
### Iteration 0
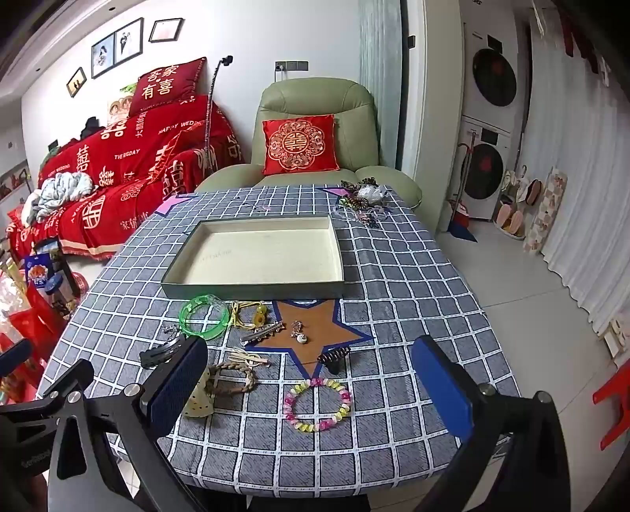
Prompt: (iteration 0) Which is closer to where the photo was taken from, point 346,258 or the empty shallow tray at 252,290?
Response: empty shallow tray at 252,290

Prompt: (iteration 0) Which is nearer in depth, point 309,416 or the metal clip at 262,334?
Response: point 309,416


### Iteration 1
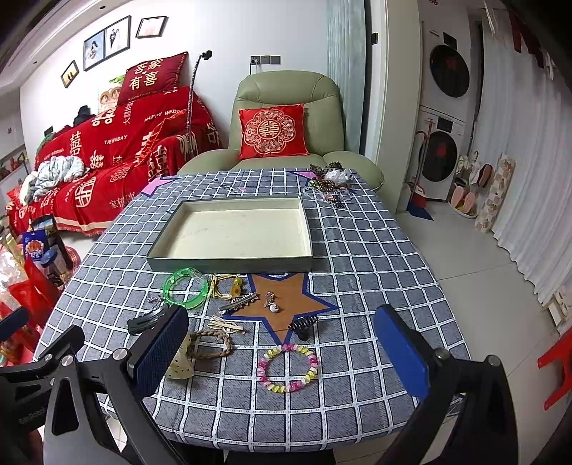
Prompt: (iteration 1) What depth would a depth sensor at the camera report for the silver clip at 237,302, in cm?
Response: 30.6

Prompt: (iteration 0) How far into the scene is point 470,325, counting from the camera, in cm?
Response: 30.2


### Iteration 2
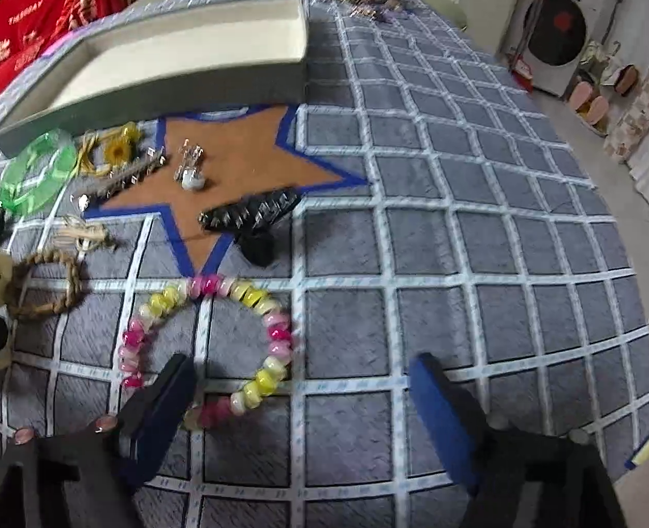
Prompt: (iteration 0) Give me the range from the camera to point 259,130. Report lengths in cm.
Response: 129.5


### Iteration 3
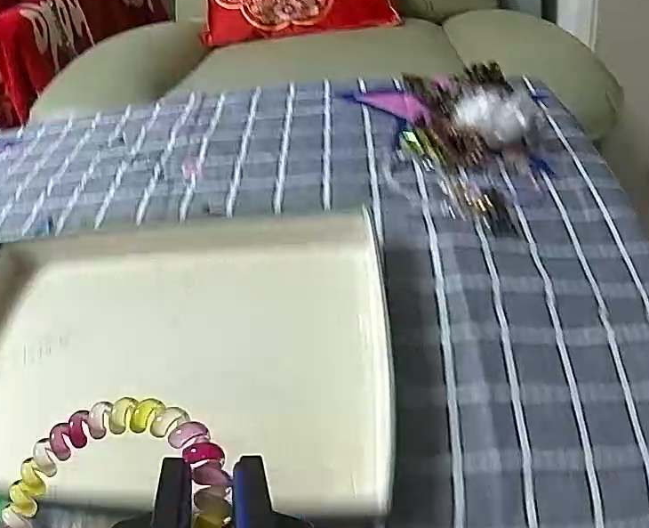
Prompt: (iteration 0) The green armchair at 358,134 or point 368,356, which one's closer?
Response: point 368,356

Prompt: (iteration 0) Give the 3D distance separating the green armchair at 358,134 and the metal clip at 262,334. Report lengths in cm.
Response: 134.3

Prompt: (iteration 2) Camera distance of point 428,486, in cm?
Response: 9.7

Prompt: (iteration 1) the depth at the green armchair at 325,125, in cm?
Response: 125.8

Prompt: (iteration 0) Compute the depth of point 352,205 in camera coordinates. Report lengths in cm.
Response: 59.7

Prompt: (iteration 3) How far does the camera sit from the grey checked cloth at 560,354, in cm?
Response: 31.5

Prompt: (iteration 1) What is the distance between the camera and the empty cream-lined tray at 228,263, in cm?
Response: 34.1

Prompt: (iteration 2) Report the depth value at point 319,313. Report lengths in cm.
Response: 12.9

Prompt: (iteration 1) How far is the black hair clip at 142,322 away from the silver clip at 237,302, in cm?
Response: 15.4

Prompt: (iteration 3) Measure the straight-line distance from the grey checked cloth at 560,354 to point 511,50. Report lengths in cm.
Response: 70.1

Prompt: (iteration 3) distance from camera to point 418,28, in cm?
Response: 103.8

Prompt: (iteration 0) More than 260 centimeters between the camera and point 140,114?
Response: nope

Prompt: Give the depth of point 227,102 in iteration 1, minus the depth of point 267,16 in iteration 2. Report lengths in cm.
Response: 131.5

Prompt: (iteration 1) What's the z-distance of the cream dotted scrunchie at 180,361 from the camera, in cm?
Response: 21.4

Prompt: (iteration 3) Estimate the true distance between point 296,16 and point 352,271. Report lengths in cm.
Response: 83.1

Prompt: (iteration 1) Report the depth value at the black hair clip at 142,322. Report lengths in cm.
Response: 27.0

